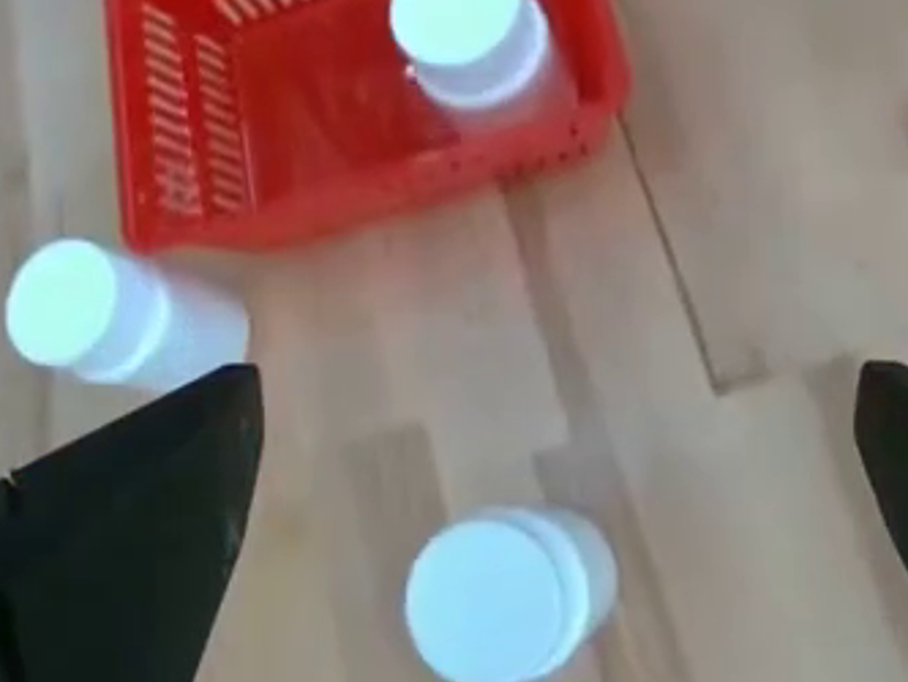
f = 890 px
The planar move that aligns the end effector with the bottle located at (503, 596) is 0.010 m left and 0.081 m down.
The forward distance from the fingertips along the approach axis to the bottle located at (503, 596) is 0.061 m.
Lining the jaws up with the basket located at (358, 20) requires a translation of 0.062 m left and 0.025 m up.
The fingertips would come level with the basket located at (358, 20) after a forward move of 0.236 m.
